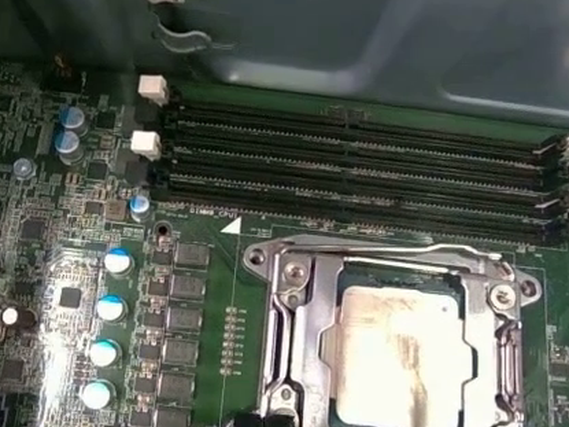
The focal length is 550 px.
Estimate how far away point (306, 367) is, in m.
0.169
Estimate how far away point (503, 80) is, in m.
0.181
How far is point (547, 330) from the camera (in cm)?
18.3
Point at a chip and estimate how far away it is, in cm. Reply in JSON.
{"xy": [70, 295], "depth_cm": 17.5}
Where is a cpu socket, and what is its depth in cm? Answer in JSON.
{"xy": [392, 343], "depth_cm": 17.1}
